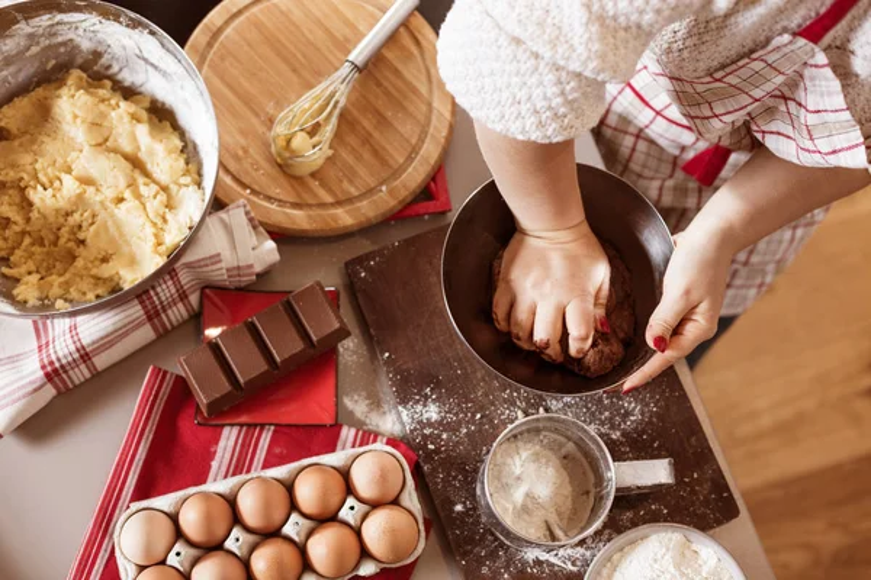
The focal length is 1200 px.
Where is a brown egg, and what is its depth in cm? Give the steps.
Position in the image: (389, 534)
Edge pixels: (369, 514), (410, 554)
Size in pixels = √((410 - 369)² + (554 - 514)²) = 57 px
Real size ≈ 4.5 cm
Distance = focal length × real size / size in pixels = 1200 × 4.5 / 57 = 94.7 cm
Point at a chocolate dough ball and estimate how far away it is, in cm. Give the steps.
Position in the image: (616, 315)
Edge pixels: (603, 242), (616, 366)
Size in pixels = √((616 - 603)² + (366 - 242)²) = 125 px
Real size ≈ 10.2 cm
Distance = focal length × real size / size in pixels = 1200 × 10.2 / 125 = 97.9 cm
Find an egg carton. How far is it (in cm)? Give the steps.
Position in the image: (293, 522)
Edge pixels: (113, 537), (418, 499)
Size in pixels = √((418 - 113)² + (537 - 499)²) = 307 px
Real size ≈ 24.1 cm
Distance = focal length × real size / size in pixels = 1200 × 24.1 / 307 = 94.2 cm
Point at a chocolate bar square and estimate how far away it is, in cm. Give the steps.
Position in the image: (209, 380)
Edge pixels: (193, 350), (225, 408)
Size in pixels = √((225 - 193)² + (408 - 350)²) = 66 px
Real size ≈ 5.4 cm
Distance = focal length × real size / size in pixels = 1200 × 5.4 / 66 = 98.2 cm
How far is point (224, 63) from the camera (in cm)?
109.0
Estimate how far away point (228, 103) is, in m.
1.079
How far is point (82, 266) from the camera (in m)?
0.969
